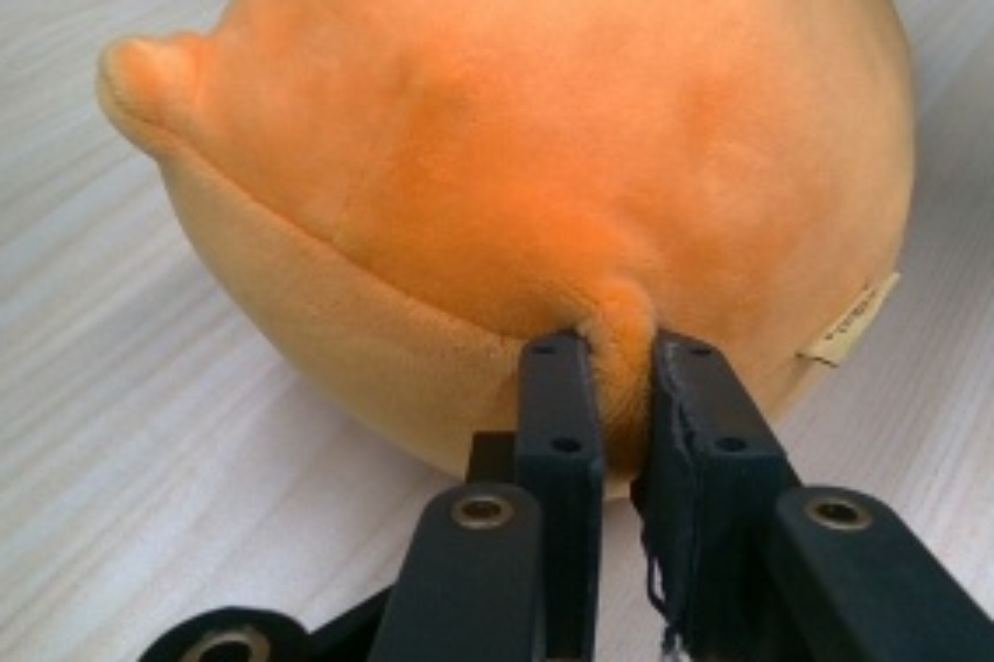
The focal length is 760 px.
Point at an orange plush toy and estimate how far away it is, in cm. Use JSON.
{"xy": [502, 138], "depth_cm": 9.0}
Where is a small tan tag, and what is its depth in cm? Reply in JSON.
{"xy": [831, 348], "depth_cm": 11.7}
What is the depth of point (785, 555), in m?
0.066
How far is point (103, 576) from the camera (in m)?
0.151
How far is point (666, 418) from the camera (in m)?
0.084
